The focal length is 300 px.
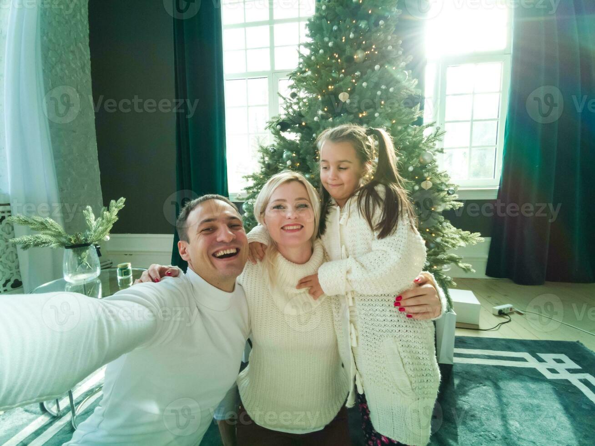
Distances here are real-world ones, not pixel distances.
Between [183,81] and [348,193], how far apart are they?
287 centimetres

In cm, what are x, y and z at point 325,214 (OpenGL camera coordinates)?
(13, 4, -137)

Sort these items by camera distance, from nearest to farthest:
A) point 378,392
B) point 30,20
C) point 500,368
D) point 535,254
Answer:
1. point 378,392
2. point 500,368
3. point 30,20
4. point 535,254

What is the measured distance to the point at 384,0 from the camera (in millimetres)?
1865

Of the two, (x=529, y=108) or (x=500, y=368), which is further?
(x=529, y=108)

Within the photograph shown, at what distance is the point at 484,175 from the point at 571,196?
79 centimetres

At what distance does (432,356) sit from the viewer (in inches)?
41.5

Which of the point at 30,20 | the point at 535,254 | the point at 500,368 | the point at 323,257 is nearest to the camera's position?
the point at 323,257

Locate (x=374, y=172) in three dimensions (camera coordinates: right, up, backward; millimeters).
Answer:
(350, 230, -1362)

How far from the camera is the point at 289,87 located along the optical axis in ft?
6.88

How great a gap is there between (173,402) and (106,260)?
10.4 feet

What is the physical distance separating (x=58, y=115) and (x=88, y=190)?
0.78 m

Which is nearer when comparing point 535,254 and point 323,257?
point 323,257

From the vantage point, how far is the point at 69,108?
3.02m

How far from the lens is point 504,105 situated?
10.7ft

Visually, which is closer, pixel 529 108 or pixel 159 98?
pixel 529 108

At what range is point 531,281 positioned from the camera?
9.98 ft

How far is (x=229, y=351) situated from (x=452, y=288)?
279 centimetres

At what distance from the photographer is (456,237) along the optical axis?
6.29ft

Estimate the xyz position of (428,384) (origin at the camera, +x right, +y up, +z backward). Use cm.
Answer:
(44, -54, -100)

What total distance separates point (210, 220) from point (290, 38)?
3264 millimetres

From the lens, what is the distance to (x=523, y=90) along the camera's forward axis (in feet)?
9.60

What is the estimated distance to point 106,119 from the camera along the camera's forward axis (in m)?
3.64
